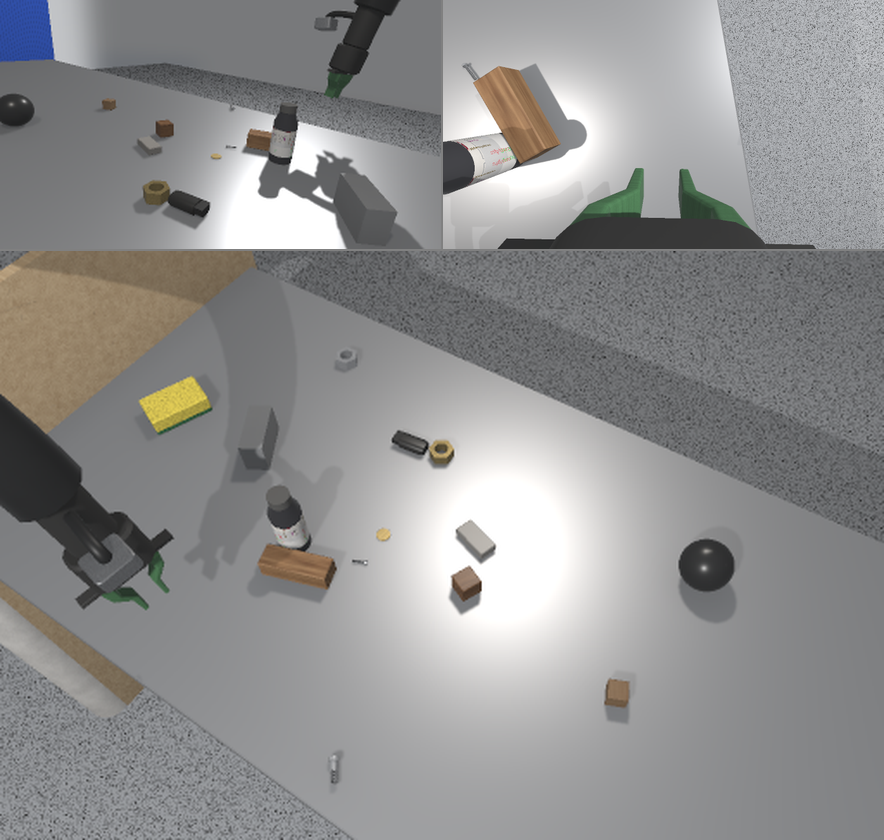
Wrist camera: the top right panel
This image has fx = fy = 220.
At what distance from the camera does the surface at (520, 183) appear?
0.258 meters
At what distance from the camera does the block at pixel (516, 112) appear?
0.219 meters
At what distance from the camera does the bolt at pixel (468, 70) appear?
0.247 meters
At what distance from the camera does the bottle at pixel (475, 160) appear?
0.191 meters
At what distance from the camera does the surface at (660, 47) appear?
0.230 meters
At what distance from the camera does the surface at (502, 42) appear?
0.245 meters
